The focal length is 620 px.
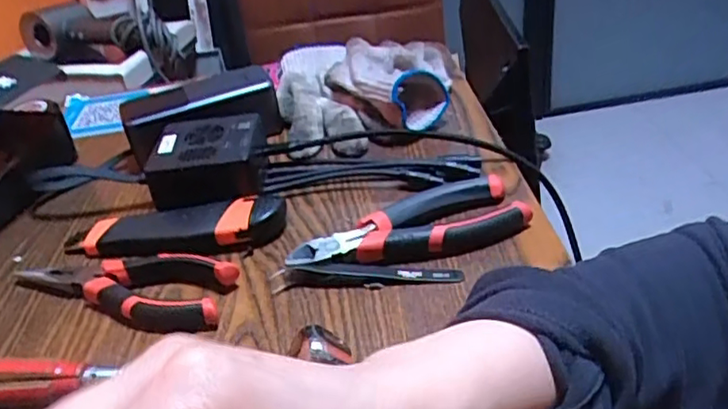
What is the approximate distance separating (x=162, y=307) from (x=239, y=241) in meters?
0.07

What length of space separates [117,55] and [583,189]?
1.20 meters

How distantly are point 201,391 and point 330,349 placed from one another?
0.626 feet

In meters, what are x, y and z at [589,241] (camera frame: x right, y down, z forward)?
(0.579, 0.095, 1.597)

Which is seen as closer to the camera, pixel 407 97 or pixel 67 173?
pixel 67 173

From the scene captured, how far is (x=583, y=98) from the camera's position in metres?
1.61

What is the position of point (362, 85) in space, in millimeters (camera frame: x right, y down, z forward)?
(-1, -102, 531)

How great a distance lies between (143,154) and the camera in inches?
20.67

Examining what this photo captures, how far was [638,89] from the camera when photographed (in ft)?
5.27

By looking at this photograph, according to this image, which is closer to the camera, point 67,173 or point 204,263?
point 204,263

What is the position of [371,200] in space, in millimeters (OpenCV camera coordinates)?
(6, -3, 459)

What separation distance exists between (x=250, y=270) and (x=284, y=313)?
0.05 meters

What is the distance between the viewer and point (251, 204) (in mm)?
439

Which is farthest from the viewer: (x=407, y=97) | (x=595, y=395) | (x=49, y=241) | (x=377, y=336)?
(x=407, y=97)

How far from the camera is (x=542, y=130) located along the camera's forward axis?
5.399ft

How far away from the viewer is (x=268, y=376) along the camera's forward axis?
15.7 centimetres

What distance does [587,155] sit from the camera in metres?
1.69

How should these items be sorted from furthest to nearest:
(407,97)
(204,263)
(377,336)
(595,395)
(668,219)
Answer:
(668,219) → (407,97) → (204,263) → (377,336) → (595,395)

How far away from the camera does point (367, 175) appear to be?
479mm

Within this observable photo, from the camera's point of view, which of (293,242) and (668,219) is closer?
(293,242)

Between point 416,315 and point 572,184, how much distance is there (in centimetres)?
142.2

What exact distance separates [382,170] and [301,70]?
0.18m

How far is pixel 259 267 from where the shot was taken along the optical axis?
1.360 ft
